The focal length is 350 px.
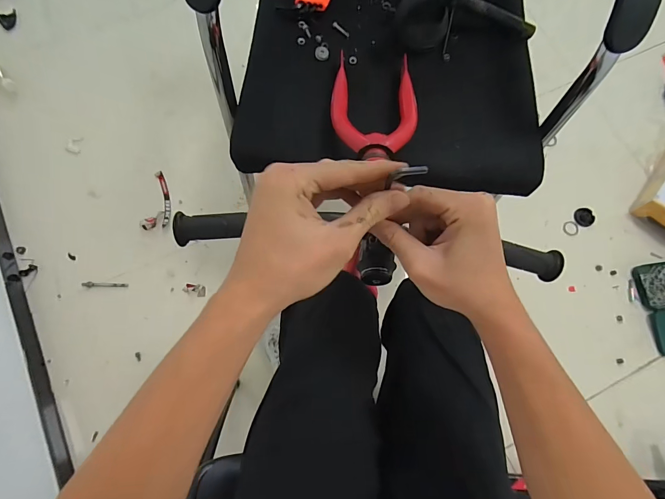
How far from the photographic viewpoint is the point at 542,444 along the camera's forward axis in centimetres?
24.9

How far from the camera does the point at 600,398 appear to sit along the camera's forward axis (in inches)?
34.71

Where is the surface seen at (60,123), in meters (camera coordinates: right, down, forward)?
(-0.756, -0.351, 0.978)

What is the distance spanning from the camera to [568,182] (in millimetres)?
1009

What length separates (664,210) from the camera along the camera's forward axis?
0.922m

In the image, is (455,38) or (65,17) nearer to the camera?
(455,38)

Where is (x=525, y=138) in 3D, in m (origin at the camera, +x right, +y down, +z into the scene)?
(0.294, -0.168, 0.536)

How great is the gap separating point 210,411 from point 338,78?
0.467 m

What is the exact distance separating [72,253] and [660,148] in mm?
1668

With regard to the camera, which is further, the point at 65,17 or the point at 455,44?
the point at 65,17

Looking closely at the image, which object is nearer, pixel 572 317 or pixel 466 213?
pixel 466 213

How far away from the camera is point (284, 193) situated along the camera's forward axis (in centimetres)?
21.1

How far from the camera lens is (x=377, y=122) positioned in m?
0.532

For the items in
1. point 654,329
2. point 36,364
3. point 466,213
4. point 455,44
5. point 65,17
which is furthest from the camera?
point 65,17

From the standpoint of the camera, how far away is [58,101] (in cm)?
97.9

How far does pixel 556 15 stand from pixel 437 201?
119.7 cm

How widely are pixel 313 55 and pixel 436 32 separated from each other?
0.206 meters

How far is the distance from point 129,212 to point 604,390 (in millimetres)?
1321

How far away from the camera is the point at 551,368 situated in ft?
0.835

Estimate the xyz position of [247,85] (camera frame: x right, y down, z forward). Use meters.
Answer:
(-0.134, -0.258, 0.554)

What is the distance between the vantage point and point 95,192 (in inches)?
37.69

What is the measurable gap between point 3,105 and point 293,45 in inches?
39.25

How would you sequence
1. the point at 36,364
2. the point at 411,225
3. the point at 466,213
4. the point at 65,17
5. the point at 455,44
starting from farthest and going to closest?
the point at 65,17
the point at 36,364
the point at 455,44
the point at 411,225
the point at 466,213
